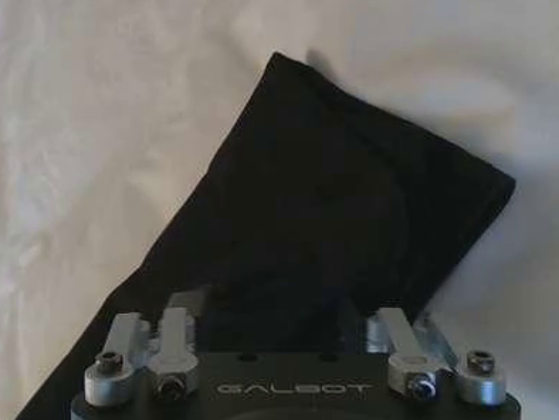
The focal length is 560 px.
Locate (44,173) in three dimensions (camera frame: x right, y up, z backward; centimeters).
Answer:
(-22.2, 3.4, -51.2)

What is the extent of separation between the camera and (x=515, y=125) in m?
0.218

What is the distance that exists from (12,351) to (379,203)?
352 millimetres

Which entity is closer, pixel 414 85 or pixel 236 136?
pixel 414 85

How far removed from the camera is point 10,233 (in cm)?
52.4

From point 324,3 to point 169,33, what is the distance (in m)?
0.174

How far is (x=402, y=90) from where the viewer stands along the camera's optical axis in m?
0.256

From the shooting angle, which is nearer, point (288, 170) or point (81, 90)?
point (288, 170)

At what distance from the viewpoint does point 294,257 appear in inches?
10.03

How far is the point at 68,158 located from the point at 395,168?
0.345 m

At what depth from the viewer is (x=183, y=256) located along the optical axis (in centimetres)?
31.6

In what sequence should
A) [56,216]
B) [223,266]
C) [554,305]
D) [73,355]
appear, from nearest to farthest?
1. [554,305]
2. [223,266]
3. [73,355]
4. [56,216]

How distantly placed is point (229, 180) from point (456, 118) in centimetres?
12.5

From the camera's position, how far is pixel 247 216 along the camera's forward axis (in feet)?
0.942

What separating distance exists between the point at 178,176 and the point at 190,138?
0.027 metres

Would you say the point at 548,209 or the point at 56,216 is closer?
the point at 548,209

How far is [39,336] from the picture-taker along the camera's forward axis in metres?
0.423

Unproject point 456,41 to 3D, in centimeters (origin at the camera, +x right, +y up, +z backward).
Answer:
(7.7, 7.4, -24.4)

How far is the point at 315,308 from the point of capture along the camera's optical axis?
0.236 m

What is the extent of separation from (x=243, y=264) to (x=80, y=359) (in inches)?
5.98

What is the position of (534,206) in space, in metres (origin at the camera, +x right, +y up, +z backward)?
(0.092, 0.002, -0.206)

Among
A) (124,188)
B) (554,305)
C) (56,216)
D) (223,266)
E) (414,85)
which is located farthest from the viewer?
(56,216)

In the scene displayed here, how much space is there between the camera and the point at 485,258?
211 millimetres
